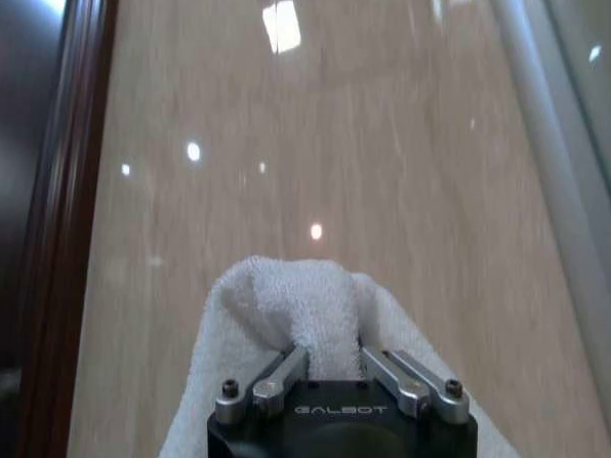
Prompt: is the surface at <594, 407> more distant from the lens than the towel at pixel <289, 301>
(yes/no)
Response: Yes

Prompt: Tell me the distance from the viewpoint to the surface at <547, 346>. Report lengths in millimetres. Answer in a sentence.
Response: The surface at <547, 346> lies at roughly 294 millimetres from the camera.

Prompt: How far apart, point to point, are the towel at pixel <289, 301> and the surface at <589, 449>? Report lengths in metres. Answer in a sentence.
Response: The distance separating the towel at pixel <289, 301> and the surface at <589, 449> is roughly 0.288 metres.

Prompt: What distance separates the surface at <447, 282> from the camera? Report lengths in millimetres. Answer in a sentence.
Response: Measured from the camera, the surface at <447, 282> is 327 millimetres away.

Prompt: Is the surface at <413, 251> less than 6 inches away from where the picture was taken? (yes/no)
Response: No

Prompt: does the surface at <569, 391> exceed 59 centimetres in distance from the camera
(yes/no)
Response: No

